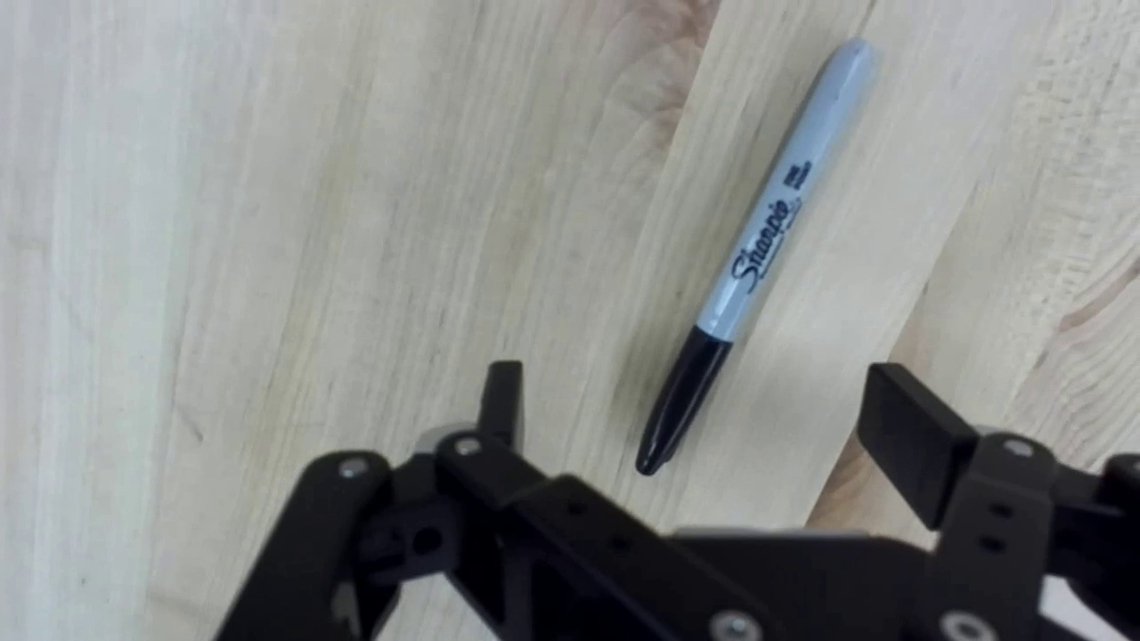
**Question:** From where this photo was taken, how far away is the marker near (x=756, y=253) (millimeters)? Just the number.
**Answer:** 182

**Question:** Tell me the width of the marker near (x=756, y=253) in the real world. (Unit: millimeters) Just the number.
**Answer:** 12

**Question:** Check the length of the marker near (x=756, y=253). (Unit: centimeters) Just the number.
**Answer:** 14

